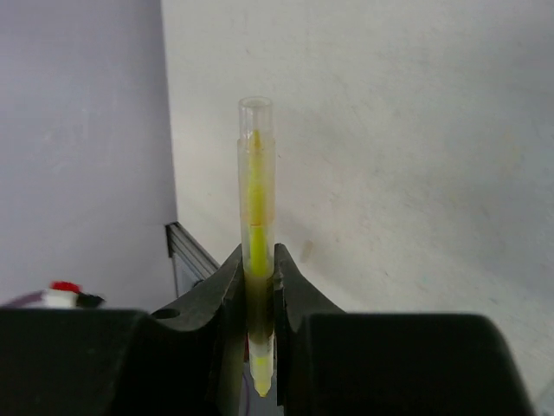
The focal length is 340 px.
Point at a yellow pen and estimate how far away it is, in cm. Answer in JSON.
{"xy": [256, 142], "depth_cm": 10.5}
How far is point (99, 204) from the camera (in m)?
0.70
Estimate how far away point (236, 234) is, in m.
0.56
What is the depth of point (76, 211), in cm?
67.8
